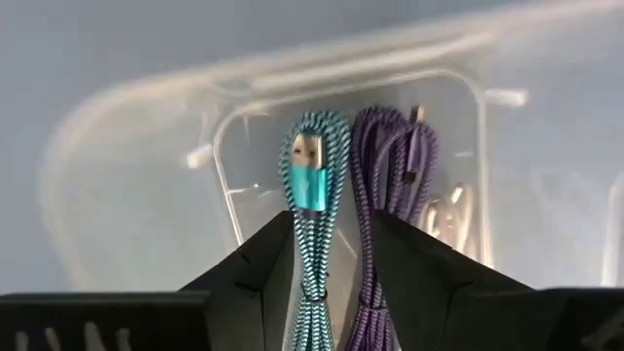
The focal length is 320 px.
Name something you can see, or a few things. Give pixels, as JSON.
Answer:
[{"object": "purple cable", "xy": [391, 167]}, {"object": "teal cable", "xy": [311, 185]}]

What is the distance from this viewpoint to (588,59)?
0.135 meters

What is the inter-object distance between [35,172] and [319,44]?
0.133m

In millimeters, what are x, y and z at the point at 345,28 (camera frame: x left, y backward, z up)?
(-14, -126, 58)

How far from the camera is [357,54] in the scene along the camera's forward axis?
12.9 centimetres

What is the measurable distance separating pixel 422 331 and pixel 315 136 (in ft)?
0.236

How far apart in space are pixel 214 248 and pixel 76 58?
97 millimetres

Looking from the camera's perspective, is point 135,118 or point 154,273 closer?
point 135,118

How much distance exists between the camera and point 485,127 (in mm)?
141

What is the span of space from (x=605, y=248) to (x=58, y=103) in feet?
0.875

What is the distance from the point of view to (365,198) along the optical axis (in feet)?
0.424

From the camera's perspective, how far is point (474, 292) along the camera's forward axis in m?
0.055

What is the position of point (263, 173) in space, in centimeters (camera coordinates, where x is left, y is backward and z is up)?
(2.1, -14.2, 0.0)

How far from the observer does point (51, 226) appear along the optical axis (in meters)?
0.143

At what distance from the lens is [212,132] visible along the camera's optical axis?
5.33 inches

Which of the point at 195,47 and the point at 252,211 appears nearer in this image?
the point at 195,47

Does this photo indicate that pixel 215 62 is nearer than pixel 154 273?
Yes

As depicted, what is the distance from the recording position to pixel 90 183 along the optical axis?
0.454ft
